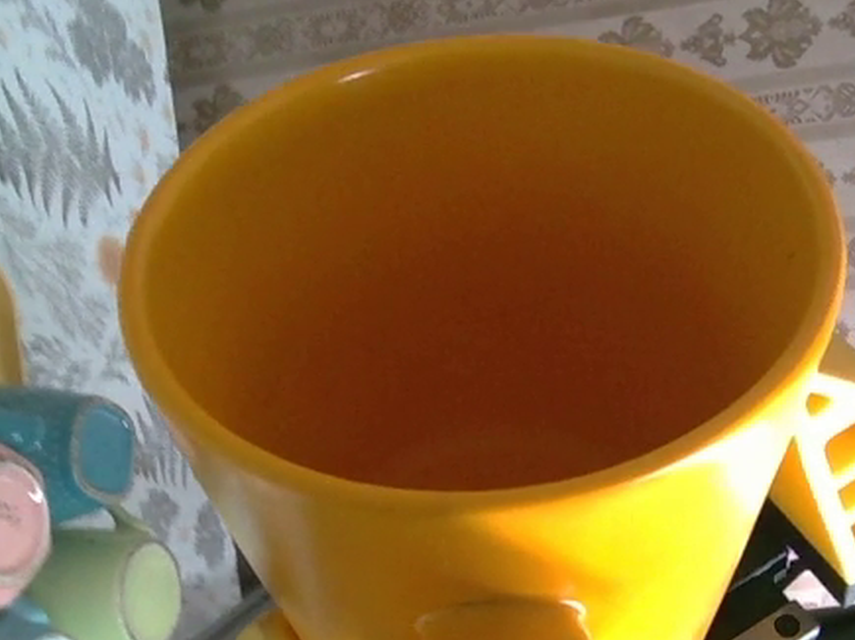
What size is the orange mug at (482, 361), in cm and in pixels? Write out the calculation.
Actual span: about 6.6 cm
Endpoints: (133, 355), (817, 368)
Span in pixels = sqrt((817 - 133)^2 + (368 - 355)^2) = 684 px
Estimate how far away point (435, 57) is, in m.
0.107
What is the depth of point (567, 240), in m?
0.125
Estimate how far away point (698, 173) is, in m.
0.104
